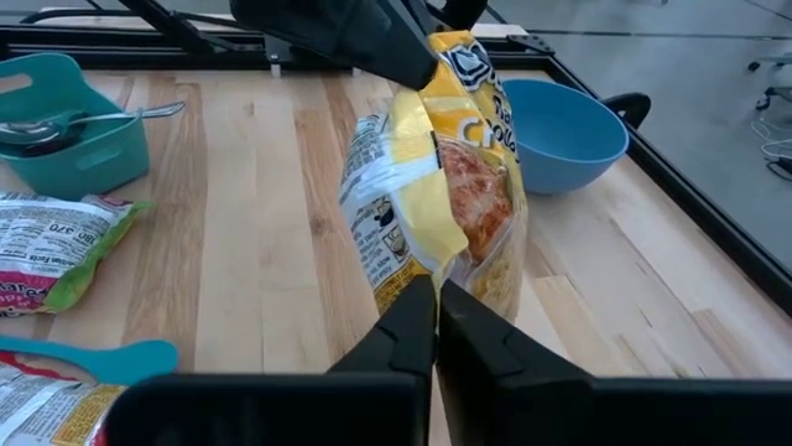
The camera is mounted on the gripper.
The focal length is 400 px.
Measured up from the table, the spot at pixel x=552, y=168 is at 0.06 metres.
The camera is 0.27 metres above the table.
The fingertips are 0.18 metres off the table.
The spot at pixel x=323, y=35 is 0.21 metres above the table.
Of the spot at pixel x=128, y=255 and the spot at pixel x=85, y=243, the spot at pixel x=128, y=255 is lower.
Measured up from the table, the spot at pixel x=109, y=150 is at 0.04 metres.
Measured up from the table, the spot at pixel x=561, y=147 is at 0.02 metres.
